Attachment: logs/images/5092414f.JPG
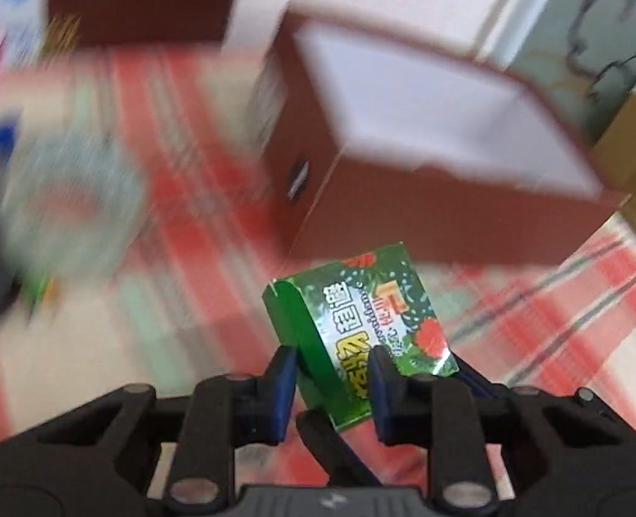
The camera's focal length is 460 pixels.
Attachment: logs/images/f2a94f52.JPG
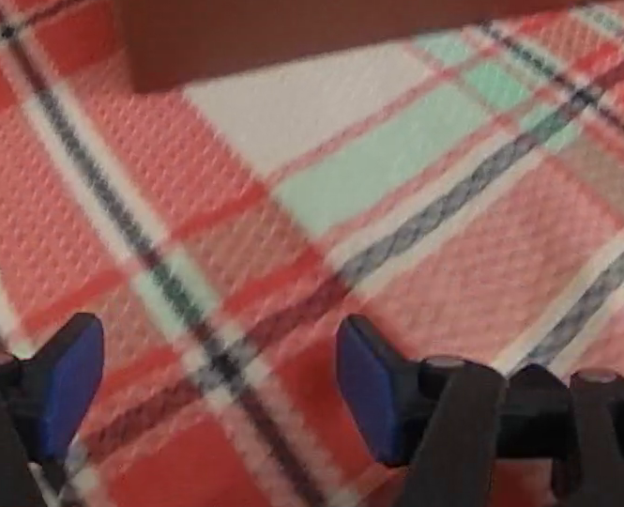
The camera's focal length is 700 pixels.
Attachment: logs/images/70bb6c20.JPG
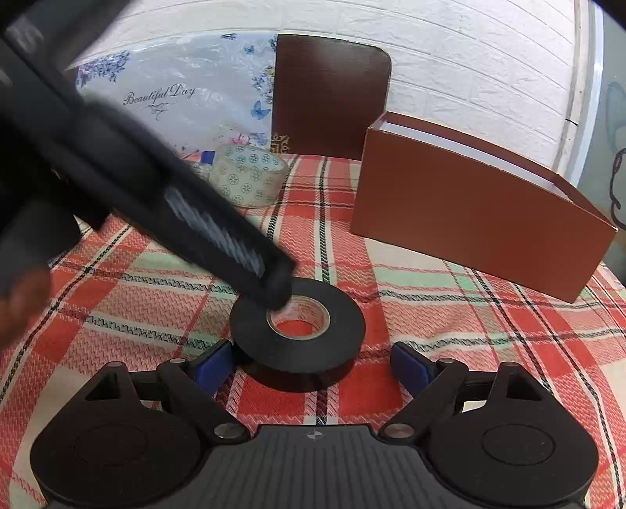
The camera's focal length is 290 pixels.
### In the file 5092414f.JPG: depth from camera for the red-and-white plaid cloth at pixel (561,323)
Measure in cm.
32.5 centimetres

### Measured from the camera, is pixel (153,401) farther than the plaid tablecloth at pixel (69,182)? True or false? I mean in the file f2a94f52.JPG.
False

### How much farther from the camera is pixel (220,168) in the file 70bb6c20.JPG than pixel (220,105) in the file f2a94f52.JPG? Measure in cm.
6.6 centimetres

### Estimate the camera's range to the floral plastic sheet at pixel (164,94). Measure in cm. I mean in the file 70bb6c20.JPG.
41.4 centimetres

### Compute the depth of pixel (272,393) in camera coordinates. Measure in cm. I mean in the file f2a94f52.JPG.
15.8 centimetres

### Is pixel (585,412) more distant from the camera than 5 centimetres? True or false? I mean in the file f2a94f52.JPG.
True

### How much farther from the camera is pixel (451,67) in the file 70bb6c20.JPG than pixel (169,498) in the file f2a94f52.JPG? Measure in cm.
27.3 centimetres

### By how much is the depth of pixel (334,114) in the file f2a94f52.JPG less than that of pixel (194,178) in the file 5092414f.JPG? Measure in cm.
9.3 centimetres

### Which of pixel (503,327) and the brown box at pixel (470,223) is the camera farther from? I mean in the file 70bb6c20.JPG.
The brown box at pixel (470,223)

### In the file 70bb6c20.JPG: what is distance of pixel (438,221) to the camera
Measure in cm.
23.6 centimetres

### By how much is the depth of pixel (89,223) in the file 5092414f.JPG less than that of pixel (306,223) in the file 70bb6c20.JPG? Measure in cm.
6.7 centimetres

